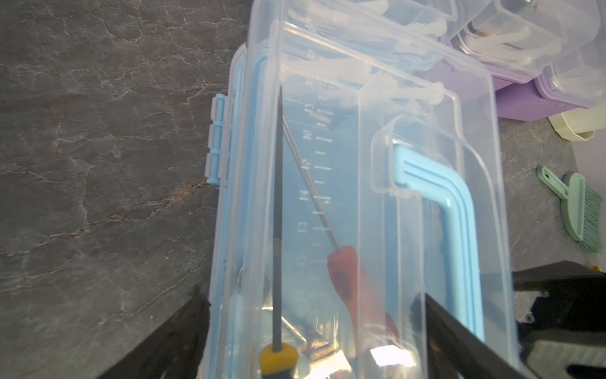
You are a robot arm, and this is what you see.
In the pointing direction, the distance still to close between the jaws and the lid at (x=520, y=34) is 17.5 cm.
Relative to the jaws, the side-to-side position of the lid at (x=520, y=34) is 20.4 cm to the right.
Pointing the TCP at the lid at (x=520, y=34) means moving it in the image up.
